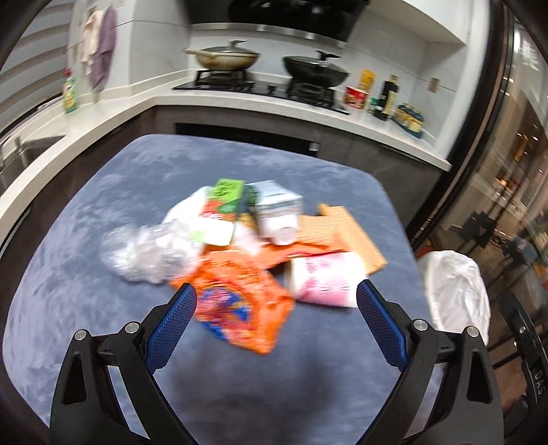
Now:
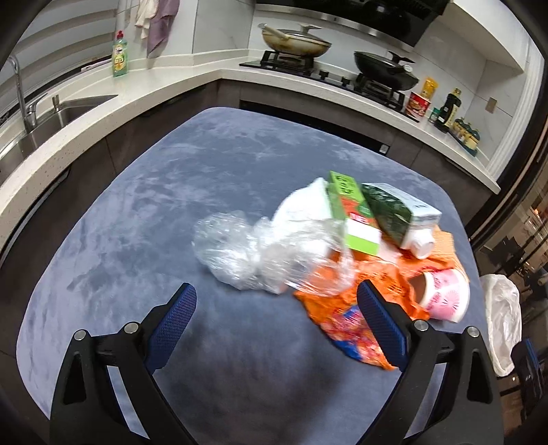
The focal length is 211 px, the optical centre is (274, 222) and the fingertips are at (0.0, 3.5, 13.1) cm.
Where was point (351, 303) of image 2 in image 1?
[203, 287]
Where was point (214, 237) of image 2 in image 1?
[110, 244]
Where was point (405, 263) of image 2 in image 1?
[270, 251]
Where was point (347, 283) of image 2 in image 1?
[192, 270]
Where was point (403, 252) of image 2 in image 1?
[267, 240]
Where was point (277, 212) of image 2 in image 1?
[164, 220]
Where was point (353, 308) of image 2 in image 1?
[207, 291]
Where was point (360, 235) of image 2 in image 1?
[207, 229]
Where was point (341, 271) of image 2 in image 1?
[185, 260]
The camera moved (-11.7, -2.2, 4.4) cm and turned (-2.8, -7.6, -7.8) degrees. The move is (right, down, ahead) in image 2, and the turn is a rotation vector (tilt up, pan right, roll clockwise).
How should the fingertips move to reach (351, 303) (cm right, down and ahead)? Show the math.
Match in image 1: (203, 287)
Lens distortion: too large to triangulate
Estimated depth ≈ 16.2 cm
Right of the camera ≈ 6.5 cm
Down from the camera ≈ 6.9 cm
Offset = (right, down, depth) - fingertips = (6.5, 6.9, 16.2) - (0.0, 3.5, 13.1) = (6.5, 3.4, 3.1) cm
If I closed now, would that point be between the fingertips? no
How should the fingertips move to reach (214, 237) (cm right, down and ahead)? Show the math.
Match in image 1: (110, 244)
Lens distortion: too large to triangulate
Estimated depth ≈ 17.3 cm
Right of the camera ≈ -5.1 cm
Down from the camera ≈ 1.3 cm
Offset = (right, down, depth) - fingertips = (-5.1, 1.3, 17.3) - (0.0, 3.5, 13.1) = (-5.1, -2.2, 4.2) cm
If I closed now, would that point be between the fingertips? no
